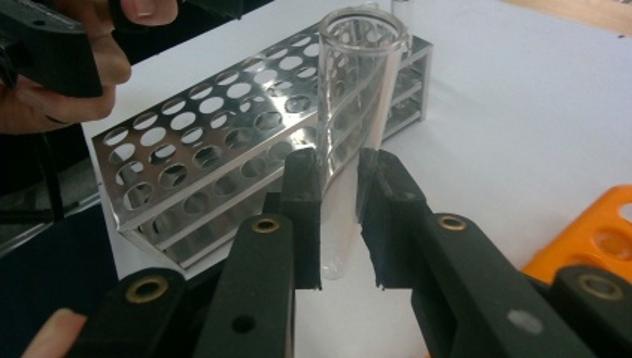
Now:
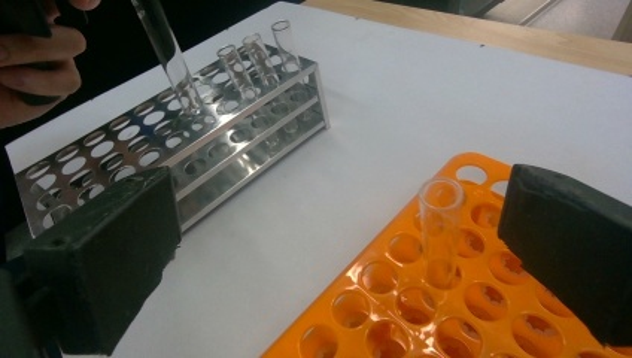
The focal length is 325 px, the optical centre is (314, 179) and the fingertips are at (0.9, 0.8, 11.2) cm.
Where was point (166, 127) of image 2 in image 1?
[253, 102]
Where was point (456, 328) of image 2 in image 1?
out of view
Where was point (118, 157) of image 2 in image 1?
[201, 133]
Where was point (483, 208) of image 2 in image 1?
out of view
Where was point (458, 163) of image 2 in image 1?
[621, 198]
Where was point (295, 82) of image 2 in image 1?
[404, 66]
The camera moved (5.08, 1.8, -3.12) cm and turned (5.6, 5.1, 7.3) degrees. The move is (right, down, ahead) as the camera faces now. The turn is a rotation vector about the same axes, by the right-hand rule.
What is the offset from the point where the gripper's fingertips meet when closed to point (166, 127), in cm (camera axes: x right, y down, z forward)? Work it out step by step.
In image 1: (253, 102)
Lens distortion: small
With the camera's turn undone = (253, 102) rotated by (-5.6, -5.1, -7.3) degrees = (216, 144)
Disparity in x = 216 - 166 = 50 px
Pixels from centre = 216 - 314 = -98 px
Depth = (focal length * move right - pixels from centre * move ahead) / disparity = (325 * 5.08 - (-98) * (-3.12)) / 50 = (1651 - 305.76) / 50 = 1345.24 / 50 = 26.9 cm
Right of the camera = (x - centre x) * depth / focal length = (166 - 314) * 26.9 / 325 = -12.2 cm
Down from the camera = (y - centre y) * depth / focal length = (127 - 179) * 26.9 / 325 = -4.3 cm
From the fingertips = (right, down, depth) - fingertips = (-12.2, -4.3, 26.9) - (0.9, 0.8, 11.2) = (-13.1, -5.1, 15.7) cm
Between the fingers? no
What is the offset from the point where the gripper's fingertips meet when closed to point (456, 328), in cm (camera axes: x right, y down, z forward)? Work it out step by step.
In image 1: out of view, so can't triangulate
Estimated depth ≈ 14.7 cm
Right of the camera = (x - centre x) * depth / focal length = (456 - 314) * 14.7 / 325 = 6.4 cm
Down from the camera = (y - centre y) * depth / focal length = (328 - 179) * 14.7 / 325 = 6.7 cm
From the fingertips = (right, down, depth) - fingertips = (6.4, 6.7, 14.7) - (0.9, 0.8, 11.2) = (5.5, 5.9, 3.5) cm
Between the fingers? no
